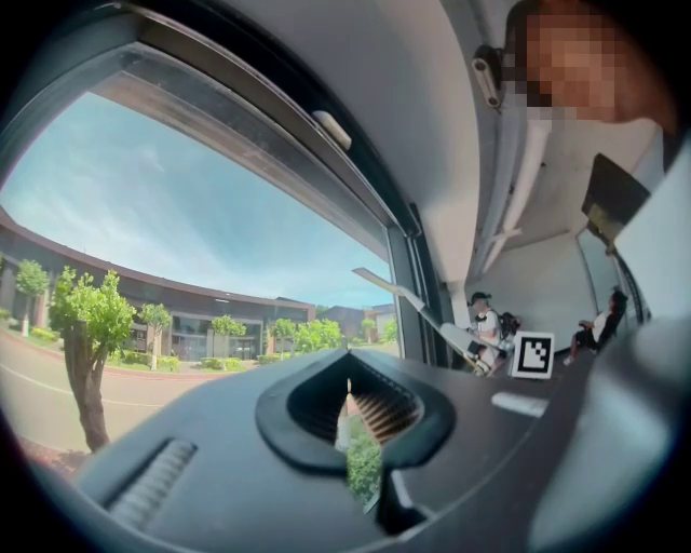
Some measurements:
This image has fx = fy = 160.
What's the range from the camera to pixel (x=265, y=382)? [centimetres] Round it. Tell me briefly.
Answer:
Maybe 6 cm.
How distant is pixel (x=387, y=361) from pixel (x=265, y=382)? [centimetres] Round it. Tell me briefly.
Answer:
It comes to 6 cm.
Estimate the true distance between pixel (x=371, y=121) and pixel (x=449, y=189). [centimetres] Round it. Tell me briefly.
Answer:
It's about 36 cm.
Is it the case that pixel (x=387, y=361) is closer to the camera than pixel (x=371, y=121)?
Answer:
yep
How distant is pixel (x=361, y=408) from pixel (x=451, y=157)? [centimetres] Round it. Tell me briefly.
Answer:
58 cm
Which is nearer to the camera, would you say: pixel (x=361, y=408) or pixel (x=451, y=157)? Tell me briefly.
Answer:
It's pixel (x=361, y=408).
